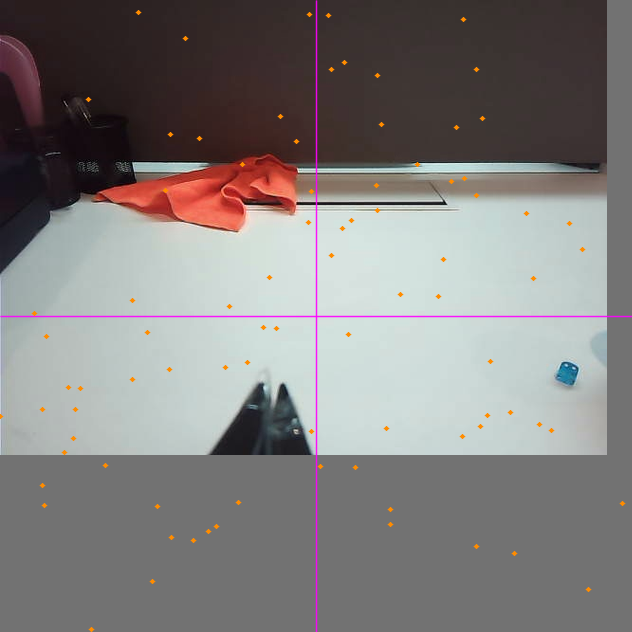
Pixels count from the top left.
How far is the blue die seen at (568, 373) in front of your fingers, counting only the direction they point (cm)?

16.1 centimetres.

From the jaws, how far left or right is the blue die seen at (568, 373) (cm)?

19.4 centimetres right.

